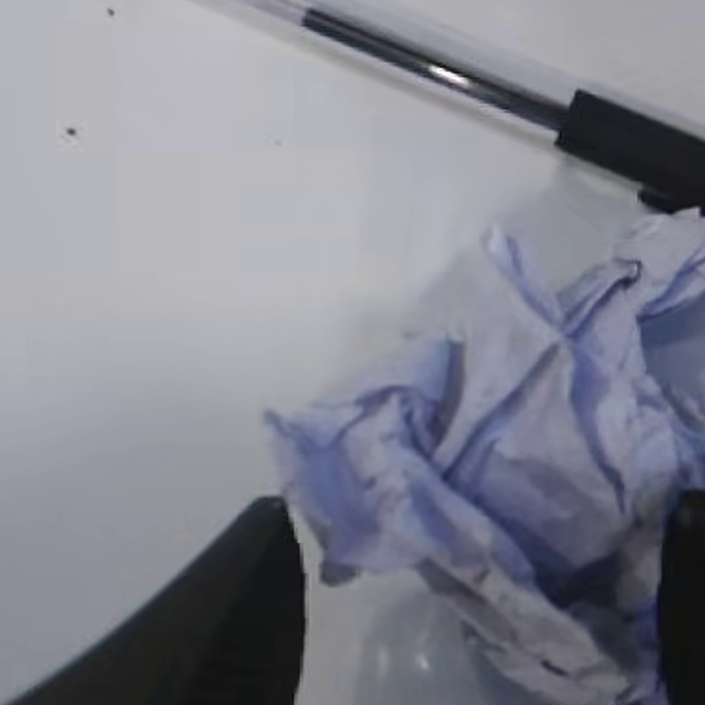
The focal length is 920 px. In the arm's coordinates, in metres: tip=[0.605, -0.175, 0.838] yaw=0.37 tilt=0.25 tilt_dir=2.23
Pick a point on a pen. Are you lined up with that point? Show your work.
Pen: pixel (517, 98)
Spot straight below the gripper: (474, 520)
Offset right in the picture: about 0.005 m
Offset up in the picture: about 0.057 m
Picture right, in the arm's axes = (cos(yaw), sin(yaw)) = (cos(0.37), sin(0.37)) = (0.932, 0.362)
Picture up, in the arm's axes = (-sin(yaw), cos(yaw)) = (-0.362, 0.932)
Move = offset right * picture right + offset up * picture up = 0.005 * (0.932, 0.362) + 0.057 * (-0.362, 0.932) = (-0.016, 0.055) m
Target = tip + move = (0.605, -0.175) + (-0.016, 0.055) = (0.589, -0.120) m
Distance to move = sqrt((-0.016)^2 + 0.055^2) = 0.057 m
Lined up (within 0.02 m)? 0.057 >= 0.02, so no
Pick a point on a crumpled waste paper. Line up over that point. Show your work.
Crumpled waste paper: pixel (564, 477)
Spot straight below the gripper: (474, 520)
Offset right in the picture: about 0.011 m
Offset up in the picture: about 0.007 m
Picture right, in the arm's axes = (cos(yaw), sin(yaw)) = (cos(0.37), sin(0.37)) = (0.932, 0.362)
Picture up, in the arm's axes = (-sin(yaw), cos(yaw)) = (-0.362, 0.932)
Move = offset right * picture right + offset up * picture up = 0.011 * (0.932, 0.362) + 0.007 * (-0.362, 0.932) = (0.008, 0.011) m
Target = tip + move = (0.605, -0.175) + (0.008, 0.011) = (0.613, -0.164) m
Distance to move = sqrt(0.008^2 + 0.011^2) = 0.014 m
Lined up to begin with (within 0.02 m)? 0.014 < 0.02, so yes
